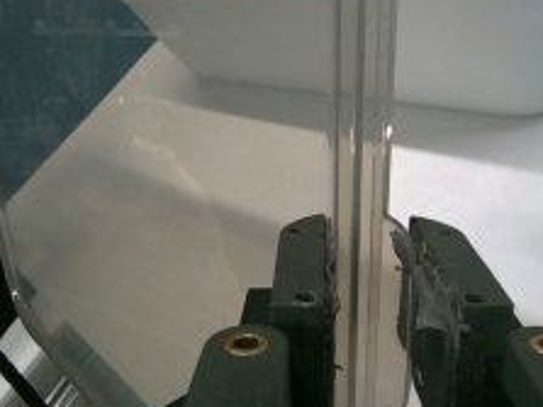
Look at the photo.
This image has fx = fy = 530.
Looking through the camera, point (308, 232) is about 10.7 cm away.
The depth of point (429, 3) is 18.8 cm.
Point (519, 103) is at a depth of 20.8 cm.
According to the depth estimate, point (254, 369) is 6.5 cm from the camera.
